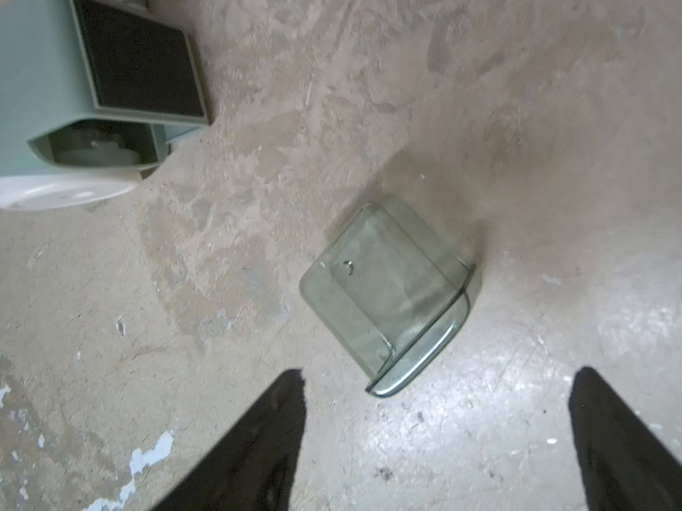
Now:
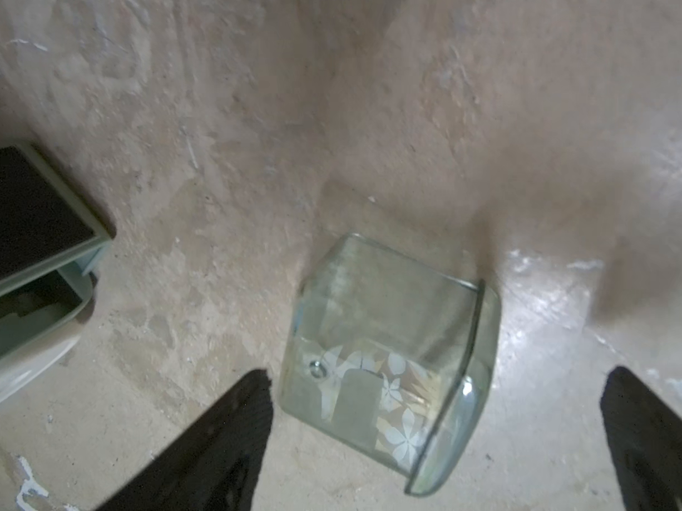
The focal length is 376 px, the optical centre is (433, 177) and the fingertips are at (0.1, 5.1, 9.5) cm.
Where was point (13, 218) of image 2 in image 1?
[165, 77]
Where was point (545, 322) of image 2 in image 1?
[507, 312]
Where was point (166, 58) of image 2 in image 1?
[326, 27]
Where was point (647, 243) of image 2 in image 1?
[594, 279]
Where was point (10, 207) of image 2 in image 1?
[166, 68]
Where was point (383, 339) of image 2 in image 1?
[385, 281]
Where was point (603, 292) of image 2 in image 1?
[554, 304]
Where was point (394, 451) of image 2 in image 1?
[368, 356]
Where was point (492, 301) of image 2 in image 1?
[475, 282]
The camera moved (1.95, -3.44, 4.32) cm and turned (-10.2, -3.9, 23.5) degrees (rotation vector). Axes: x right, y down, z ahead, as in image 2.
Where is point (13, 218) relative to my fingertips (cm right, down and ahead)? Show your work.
Same point in image 1: (165, 77)
Lens distortion: small
With the camera's turn undone = (165, 77) rotated by (10.2, 3.9, -23.5) degrees = (162, 122)
Shift in x = 162 - 13 = 149 px
Pixels from centre = 162 - 433 = -271 px
Depth = (focal length * move right - pixels from centre * move ahead) / shift = (376 * 1.95 - (-271) * 4.32) / 149 = (733.2 - (-1170.72)) / 149 = 1903.92 / 149 = 12.8 cm
Right of the camera = (x - centre x) * depth / focal length = (13 - 433) * 12.8 / 376 = -14.3 cm
Down from the camera = (y - centre y) * depth / focal length = (218 - 177) * 12.8 / 376 = 1.4 cm
Offset = (right, down, depth) - fingertips = (-14.3, 1.4, 12.8) - (0.1, 5.1, 9.5) = (-14.4, -3.7, 3.3) cm
If I closed now, would that point be between the fingertips? no
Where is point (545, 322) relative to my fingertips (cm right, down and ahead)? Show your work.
Same point in image 1: (507, 312)
Lens distortion: small
With the camera's turn undone = (507, 312) rotated by (10.2, 3.9, -23.5) degrees = (564, 200)
Shift in y = 200 - 322 = -122 px
Pixels from centre = 200 - 177 = 23 px
Depth = (focal length * move down - pixels from centre * move ahead) / shift = (376 * (-3.44) - 23 * 4.32) / (-122) = (-1293.44 - 99.36) / (-122) = -1392.8 / (-122) = 11.4 cm
Right of the camera ~ 3.4 cm
Down from the camera ~ 4.1 cm
Offset = (right, down, depth) - fingertips = (3.4, 4.1, 11.4) - (0.1, 5.1, 9.5) = (3.3, -1.0, 1.9) cm
If I closed now, would that point be between the fingertips? no
